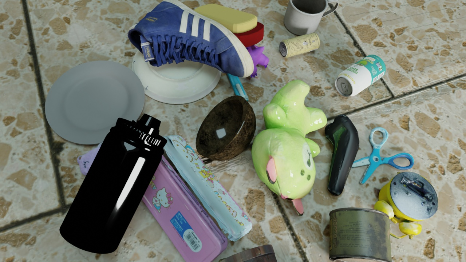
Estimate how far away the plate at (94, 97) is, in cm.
62.2
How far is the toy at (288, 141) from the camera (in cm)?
57.2
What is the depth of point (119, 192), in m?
0.445
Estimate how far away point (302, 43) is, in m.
0.701
